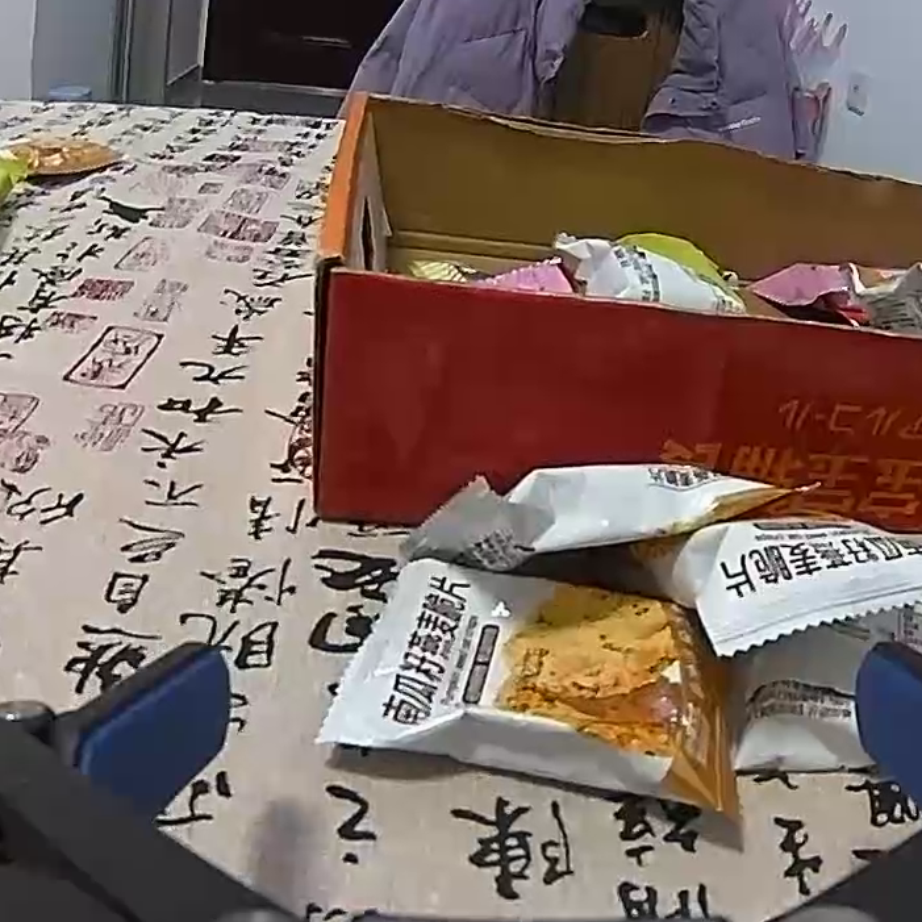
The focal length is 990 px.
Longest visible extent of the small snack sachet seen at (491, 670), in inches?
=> 3 in
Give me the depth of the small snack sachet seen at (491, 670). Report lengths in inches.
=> 8 in
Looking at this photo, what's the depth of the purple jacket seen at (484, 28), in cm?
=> 117 cm
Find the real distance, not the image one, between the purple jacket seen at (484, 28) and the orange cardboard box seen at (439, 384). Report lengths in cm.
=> 105 cm
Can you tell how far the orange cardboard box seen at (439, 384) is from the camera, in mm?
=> 236 mm
